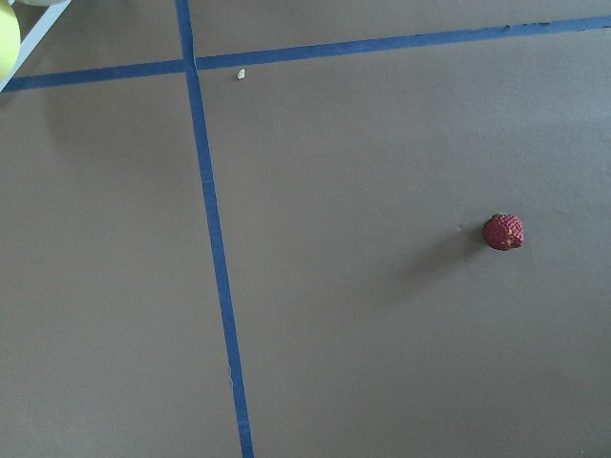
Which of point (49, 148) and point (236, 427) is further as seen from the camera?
point (236, 427)

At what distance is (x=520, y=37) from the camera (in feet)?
1.219

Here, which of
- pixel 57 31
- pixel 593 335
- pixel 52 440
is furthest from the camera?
pixel 593 335

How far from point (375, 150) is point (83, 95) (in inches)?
9.29

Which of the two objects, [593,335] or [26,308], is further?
[593,335]

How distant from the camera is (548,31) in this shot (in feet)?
1.223

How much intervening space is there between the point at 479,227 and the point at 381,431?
198mm

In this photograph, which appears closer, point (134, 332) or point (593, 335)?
point (134, 332)

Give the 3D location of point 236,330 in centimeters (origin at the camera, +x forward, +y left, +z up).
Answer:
(37.2, 5.8, -8.3)

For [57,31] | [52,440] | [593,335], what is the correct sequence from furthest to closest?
[593,335], [52,440], [57,31]

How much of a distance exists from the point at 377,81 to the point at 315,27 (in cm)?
6.6

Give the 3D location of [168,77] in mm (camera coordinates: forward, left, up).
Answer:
(351, 109, 122)

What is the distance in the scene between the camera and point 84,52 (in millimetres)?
344

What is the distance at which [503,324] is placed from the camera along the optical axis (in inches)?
15.39

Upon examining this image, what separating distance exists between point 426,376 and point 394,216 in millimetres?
144

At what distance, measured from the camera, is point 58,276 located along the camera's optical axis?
0.356 meters

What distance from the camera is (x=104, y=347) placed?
0.364 metres

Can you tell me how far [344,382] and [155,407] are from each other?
161 millimetres

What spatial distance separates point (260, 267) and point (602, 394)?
33.4 centimetres

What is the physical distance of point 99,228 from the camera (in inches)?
14.01

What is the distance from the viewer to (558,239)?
38.9 centimetres

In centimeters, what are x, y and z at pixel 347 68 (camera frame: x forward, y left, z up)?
(36.2, -3.4, 13.3)

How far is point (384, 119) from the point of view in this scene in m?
0.368
